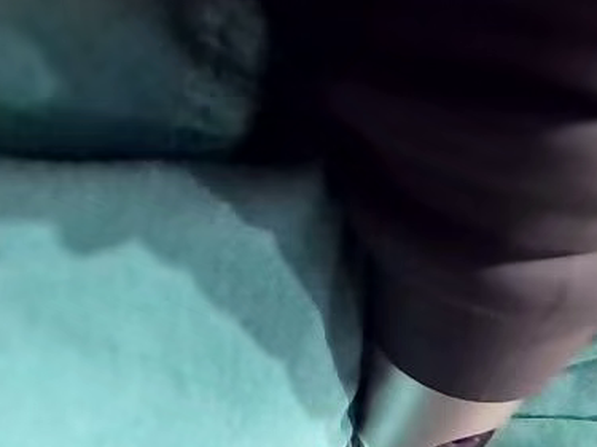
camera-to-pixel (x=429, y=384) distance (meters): 0.070
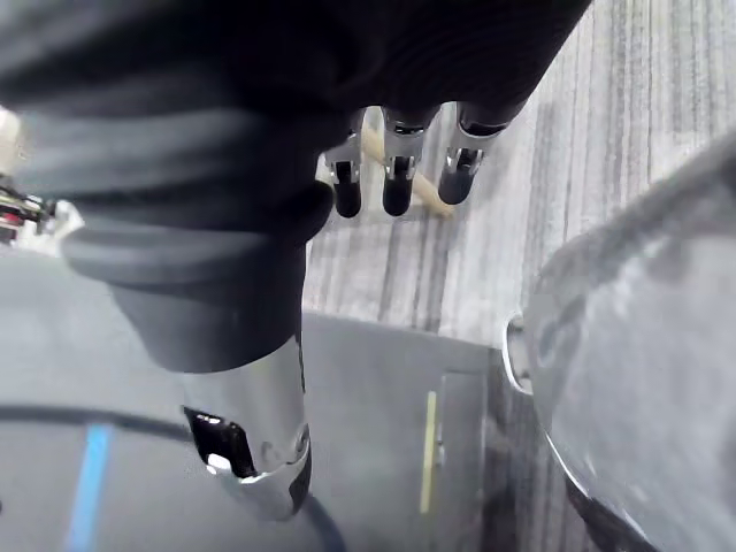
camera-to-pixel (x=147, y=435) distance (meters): 0.157
